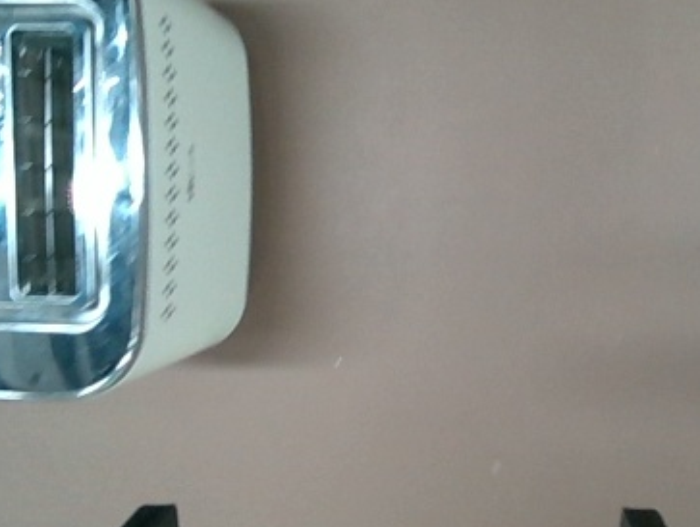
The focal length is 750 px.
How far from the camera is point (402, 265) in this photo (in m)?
0.544

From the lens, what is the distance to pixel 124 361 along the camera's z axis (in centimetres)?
41.0

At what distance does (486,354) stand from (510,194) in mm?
116

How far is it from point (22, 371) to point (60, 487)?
235 mm

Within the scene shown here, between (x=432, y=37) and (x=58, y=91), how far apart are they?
24.7cm

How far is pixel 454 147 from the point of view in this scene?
1.742 feet

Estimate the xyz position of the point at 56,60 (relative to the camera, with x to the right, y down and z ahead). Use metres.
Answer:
(-0.160, -0.112, 0.435)

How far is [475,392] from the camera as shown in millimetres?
536

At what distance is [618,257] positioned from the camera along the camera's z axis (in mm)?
508

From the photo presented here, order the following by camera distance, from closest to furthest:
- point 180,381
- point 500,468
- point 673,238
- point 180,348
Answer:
point 180,348 → point 673,238 → point 500,468 → point 180,381

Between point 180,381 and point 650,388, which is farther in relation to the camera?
point 180,381

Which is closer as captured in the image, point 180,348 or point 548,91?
point 180,348

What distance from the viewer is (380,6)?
53.8cm

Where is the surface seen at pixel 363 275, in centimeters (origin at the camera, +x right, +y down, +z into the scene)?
(1.1, 0.8, 55.0)

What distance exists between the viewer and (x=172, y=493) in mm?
594

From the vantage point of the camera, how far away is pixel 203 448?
586 millimetres

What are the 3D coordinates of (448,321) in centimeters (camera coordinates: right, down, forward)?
(7.2, 4.2, 53.8)

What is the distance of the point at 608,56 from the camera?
503 mm

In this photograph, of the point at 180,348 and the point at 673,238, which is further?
the point at 673,238

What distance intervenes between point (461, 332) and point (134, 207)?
0.247m

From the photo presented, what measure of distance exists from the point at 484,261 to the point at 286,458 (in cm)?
21.1

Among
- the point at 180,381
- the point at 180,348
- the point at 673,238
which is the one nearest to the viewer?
the point at 180,348
